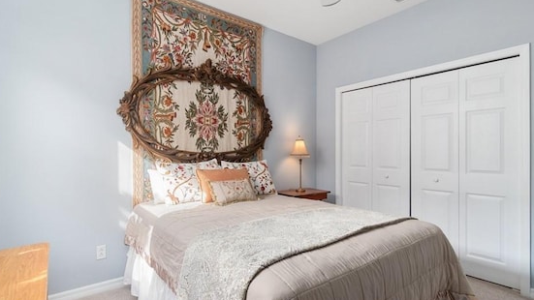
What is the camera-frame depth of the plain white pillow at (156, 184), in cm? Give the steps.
Edge pixels: (154, 169), (160, 203)
Actual span across the view ≈ 30.0 cm
Span in pixels = √((160 - 154)² + (203 - 169)²) = 35 px
Focal length ≈ 280 px
Depth = focal length × actual span / span in pixels = 280 × 30.0 / 35 = 240.0 cm
